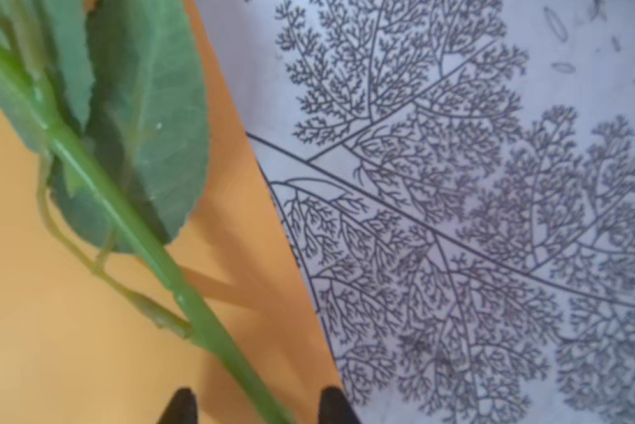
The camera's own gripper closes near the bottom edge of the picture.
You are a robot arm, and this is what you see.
So how far away from us is the green stem at column 211, row 336 in this picture?
Answer: About 9 cm.
How far left or right of the fingertips is the green stem at column 211, row 336?
Answer: I'd say 1 cm to the left.
